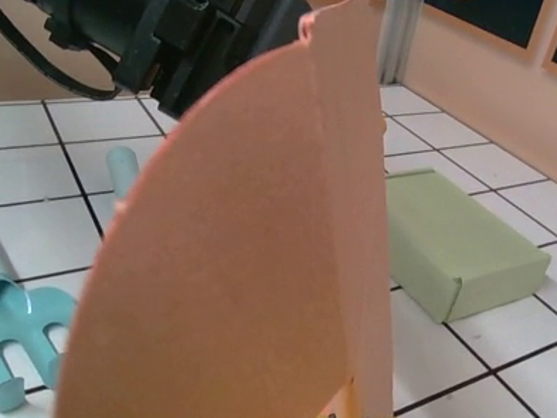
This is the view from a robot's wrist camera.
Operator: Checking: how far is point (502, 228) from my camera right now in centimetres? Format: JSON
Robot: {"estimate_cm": 44.7}
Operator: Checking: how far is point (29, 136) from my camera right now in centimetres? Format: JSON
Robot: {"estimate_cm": 57.3}
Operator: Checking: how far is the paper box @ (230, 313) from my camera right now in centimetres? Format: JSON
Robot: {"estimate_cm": 6.2}
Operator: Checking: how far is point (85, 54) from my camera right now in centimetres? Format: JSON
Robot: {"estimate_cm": 69.7}
